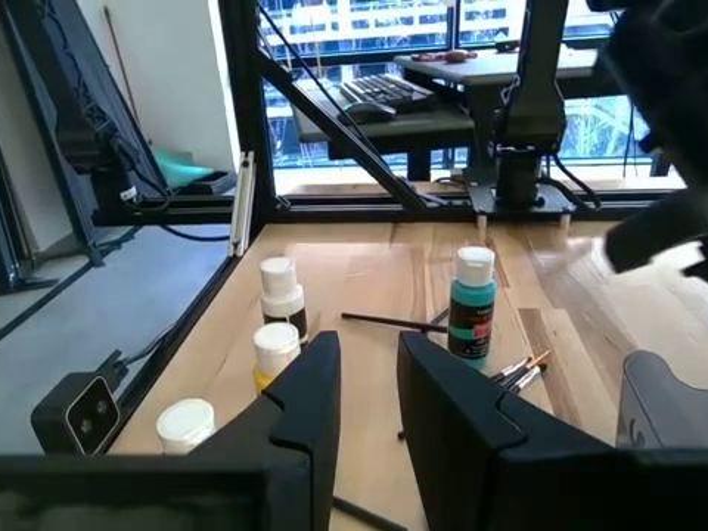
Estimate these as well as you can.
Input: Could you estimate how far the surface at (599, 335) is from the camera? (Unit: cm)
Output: 43.2cm
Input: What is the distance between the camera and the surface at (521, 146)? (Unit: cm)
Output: 62.7cm
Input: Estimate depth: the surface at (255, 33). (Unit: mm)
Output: 590mm
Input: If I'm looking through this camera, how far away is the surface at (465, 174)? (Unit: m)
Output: 0.787m
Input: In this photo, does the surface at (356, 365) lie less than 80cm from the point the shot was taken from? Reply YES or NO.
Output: YES
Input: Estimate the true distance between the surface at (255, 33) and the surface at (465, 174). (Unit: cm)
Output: 38.9cm
